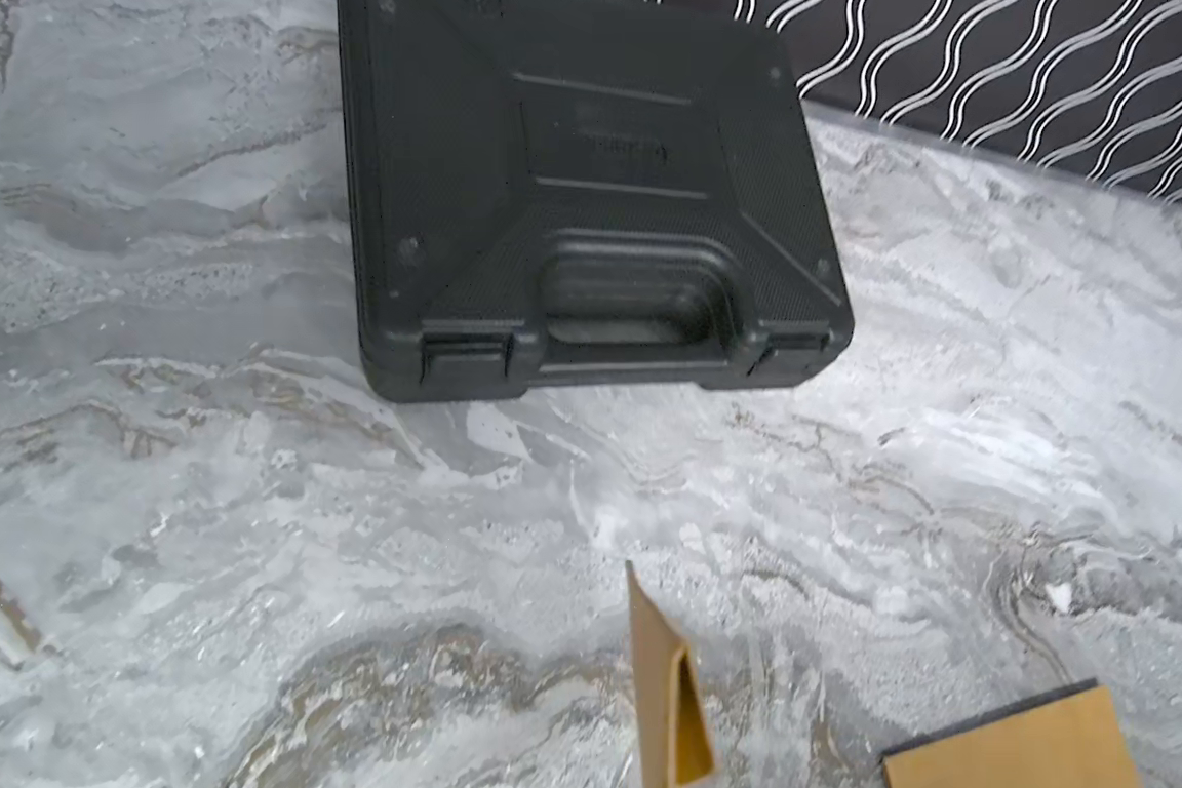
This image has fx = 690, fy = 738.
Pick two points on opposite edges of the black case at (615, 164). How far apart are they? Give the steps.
Real span ~ 22.4 cm
Opposite edges: (349, 177), (812, 156)
Span in the image = sqrt((812 - 349)**2 + (177 - 156)**2) = 463 px
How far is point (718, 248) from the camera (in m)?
0.324
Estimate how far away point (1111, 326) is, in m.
0.533
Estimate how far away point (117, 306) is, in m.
0.281
